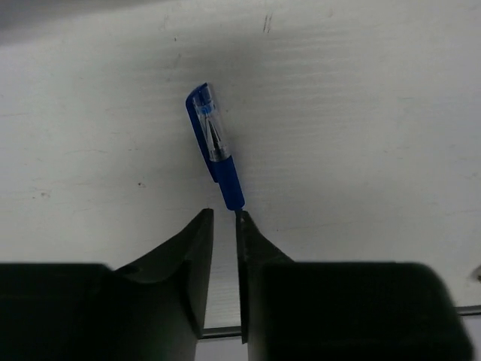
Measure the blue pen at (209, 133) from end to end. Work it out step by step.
Real span: about 6.6 cm
Endpoints: (196, 88), (231, 210)
Apparent span = sqrt((231 - 196)^2 + (210 - 88)^2) = 127 px
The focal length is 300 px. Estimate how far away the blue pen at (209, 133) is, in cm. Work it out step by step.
Depth = focal length * real span / apparent span = 300 * 6.6 / 127 = 15.6 cm
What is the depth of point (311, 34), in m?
0.121
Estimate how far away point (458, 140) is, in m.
0.147
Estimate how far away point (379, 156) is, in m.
0.151
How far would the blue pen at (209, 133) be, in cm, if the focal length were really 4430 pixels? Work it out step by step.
Depth = focal length * real span / apparent span = 4430 * 6.6 / 127 = 230.2 cm
